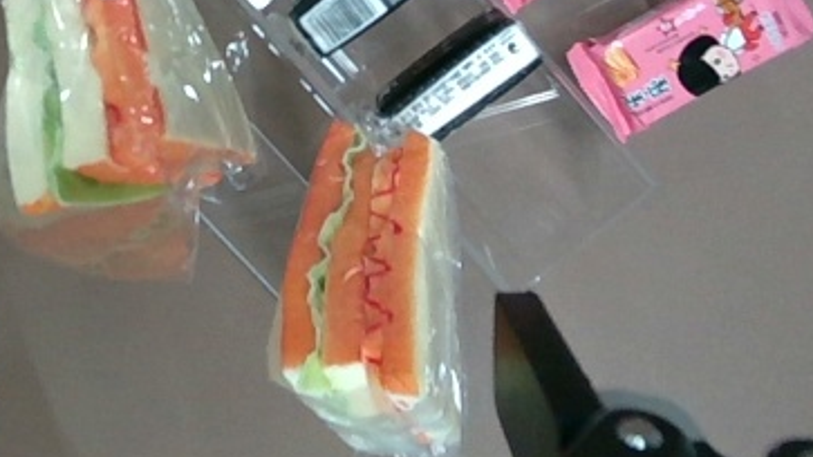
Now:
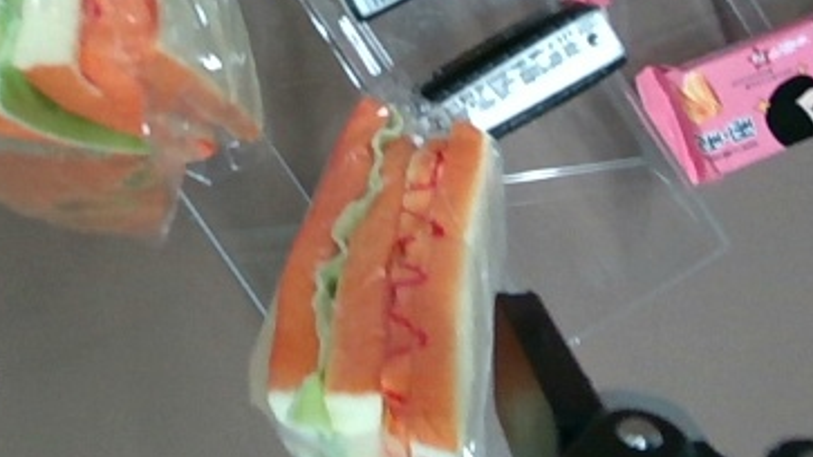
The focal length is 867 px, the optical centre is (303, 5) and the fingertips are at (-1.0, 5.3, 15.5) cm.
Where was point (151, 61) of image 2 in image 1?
[163, 147]
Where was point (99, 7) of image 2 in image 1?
[119, 111]
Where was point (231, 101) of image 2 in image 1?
[228, 147]
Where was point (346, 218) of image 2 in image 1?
[327, 227]
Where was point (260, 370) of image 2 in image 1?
[275, 354]
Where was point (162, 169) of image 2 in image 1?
[181, 213]
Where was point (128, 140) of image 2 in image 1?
[152, 188]
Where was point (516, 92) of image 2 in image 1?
[456, 98]
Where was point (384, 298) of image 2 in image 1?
[361, 287]
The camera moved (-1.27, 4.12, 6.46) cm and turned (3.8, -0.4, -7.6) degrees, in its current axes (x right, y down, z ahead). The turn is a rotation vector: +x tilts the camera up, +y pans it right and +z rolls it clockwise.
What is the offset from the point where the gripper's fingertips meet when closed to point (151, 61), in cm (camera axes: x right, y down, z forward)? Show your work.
Match in image 1: (163, 147)
Lens distortion: small
Corrected for the turn = (163, 147) rotated by (-3.8, 0.4, 7.6) degrees = (146, 187)
Parallax in y = 187 - 61 = 126 px
Pixels from centre = 187 - 5 = 182 px
Depth = (focal length · move down - pixels from centre · move ahead) / parallax = (867 · 4.12 - 182 · 6.46) / 126 = (3572.04 - 1175.72) / 126 = 2396.32 / 126 = 19.0 cm
Right of the camera = (x - centre x) · depth / focal length = (151 - 303) · 19.0 / 867 = -3.3 cm
Down from the camera = (y - centre y) · depth / focal length = (61 - 5) · 19.0 / 867 = 1.2 cm
Offset = (right, down, depth) - fingertips = (-3.3, 1.2, 19.0) - (-1.0, 5.3, 15.5) = (-2.3, -4.1, 3.5) cm
Between the fingers? no
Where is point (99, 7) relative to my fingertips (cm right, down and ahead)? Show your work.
Match in image 1: (119, 111)
Lens distortion: small
Corrected for the turn = (119, 111) rotated by (-3.8, 0.4, 7.6) degrees = (107, 144)
Parallax in y = 144 - 7 = 137 px
Pixels from centre = 144 - 5 = 139 px
Depth = (focal length · move down - pixels from centre · move ahead) / parallax = (867 · 4.12 - 139 · 6.46) / 137 = (3572.04 - 897.94) / 137 = 2674.1 / 137 = 19.5 cm
Right of the camera = (x - centre x) · depth / focal length = (99 - 303) · 19.5 / 867 = -4.6 cm
Down from the camera = (y - centre y) · depth / focal length = (7 - 5) · 19.5 / 867 = 0.0 cm
Offset = (right, down, depth) - fingertips = (-4.6, 0.0, 19.5) - (-1.0, 5.3, 15.5) = (-3.6, -5.3, 4.0) cm
Between the fingers? no
